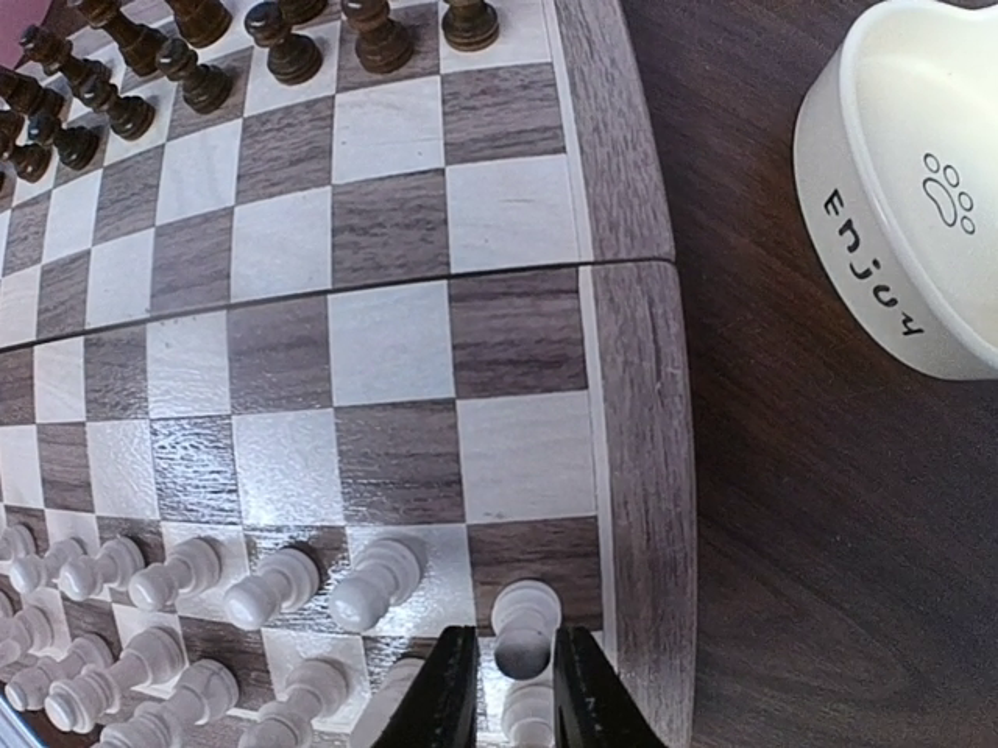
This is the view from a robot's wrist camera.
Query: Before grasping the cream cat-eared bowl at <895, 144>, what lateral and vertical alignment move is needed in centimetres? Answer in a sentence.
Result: The alignment correction needed for the cream cat-eared bowl at <895, 144> in the end effector's frame is 12.6 centimetres right and 10.3 centimetres up.
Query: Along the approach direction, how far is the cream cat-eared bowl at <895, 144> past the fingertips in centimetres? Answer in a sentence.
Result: Only counting the approach direction, the cream cat-eared bowl at <895, 144> is forward of the fingertip plane by 8.8 centimetres.
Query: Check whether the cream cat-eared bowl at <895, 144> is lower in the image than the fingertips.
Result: No.
